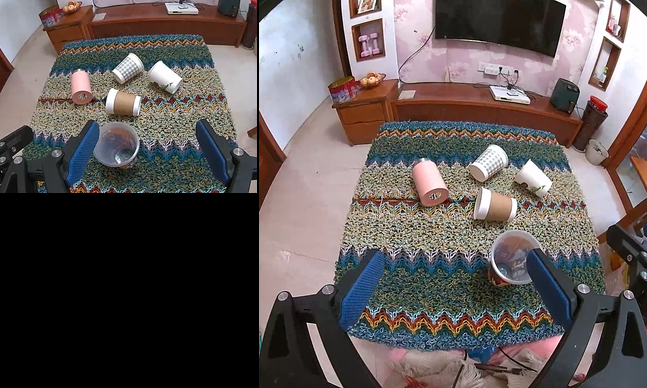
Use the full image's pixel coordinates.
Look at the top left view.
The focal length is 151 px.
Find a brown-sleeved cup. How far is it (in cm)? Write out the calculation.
Location: (123, 102)
Endpoints: (106, 101), (140, 103)
Size in pixels = sqrt((140 - 106)^2 + (103 - 101)^2) = 34 px
Actual size ≈ 8.8 cm
Depth = focal length * actual size / size in pixels = 151 * 8.8 / 34 = 39.1 cm
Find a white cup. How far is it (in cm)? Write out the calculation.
Location: (164, 77)
Endpoints: (151, 68), (178, 87)
Size in pixels = sqrt((178 - 151)^2 + (87 - 68)^2) = 33 px
Actual size ≈ 9.4 cm
Depth = focal length * actual size / size in pixels = 151 * 9.4 / 33 = 43.0 cm
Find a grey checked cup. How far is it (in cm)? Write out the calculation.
Location: (128, 68)
Endpoints: (117, 80), (139, 58)
Size in pixels = sqrt((139 - 117)^2 + (80 - 58)^2) = 31 px
Actual size ≈ 9.6 cm
Depth = focal length * actual size / size in pixels = 151 * 9.6 / 31 = 46.8 cm
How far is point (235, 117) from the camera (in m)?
1.069
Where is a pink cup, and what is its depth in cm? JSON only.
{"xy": [81, 88], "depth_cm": 40.6}
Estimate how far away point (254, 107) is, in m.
1.101
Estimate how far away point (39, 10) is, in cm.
206.8
